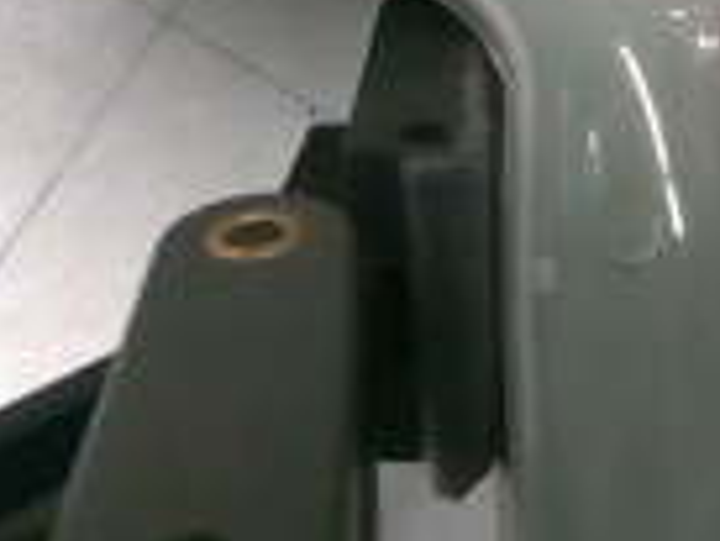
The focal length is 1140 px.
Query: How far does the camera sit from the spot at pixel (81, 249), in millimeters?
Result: Looks like 117 mm.
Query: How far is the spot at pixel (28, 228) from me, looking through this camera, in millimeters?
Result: Depth: 117 mm.
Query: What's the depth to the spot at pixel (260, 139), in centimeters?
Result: It's roughly 12.0 cm from the lens.
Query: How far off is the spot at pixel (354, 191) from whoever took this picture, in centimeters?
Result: Approximately 8.0 cm.
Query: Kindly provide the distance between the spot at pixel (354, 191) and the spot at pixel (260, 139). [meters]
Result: Approximately 0.042 m.
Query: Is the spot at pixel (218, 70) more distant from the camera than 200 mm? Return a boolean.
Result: False
